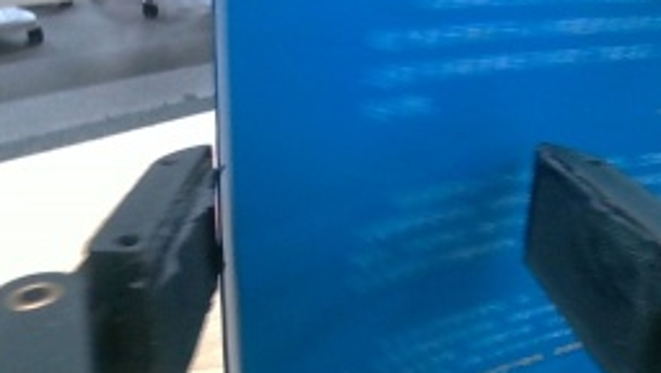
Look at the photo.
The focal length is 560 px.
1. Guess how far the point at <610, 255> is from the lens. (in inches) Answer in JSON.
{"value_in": 3.1}
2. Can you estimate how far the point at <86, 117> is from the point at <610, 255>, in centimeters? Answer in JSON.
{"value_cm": 160.7}
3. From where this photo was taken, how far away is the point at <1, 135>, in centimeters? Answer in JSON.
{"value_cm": 139.6}
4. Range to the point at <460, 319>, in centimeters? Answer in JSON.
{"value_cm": 14.4}
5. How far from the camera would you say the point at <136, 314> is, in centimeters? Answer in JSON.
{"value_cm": 7.0}
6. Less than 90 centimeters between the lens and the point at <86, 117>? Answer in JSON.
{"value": false}
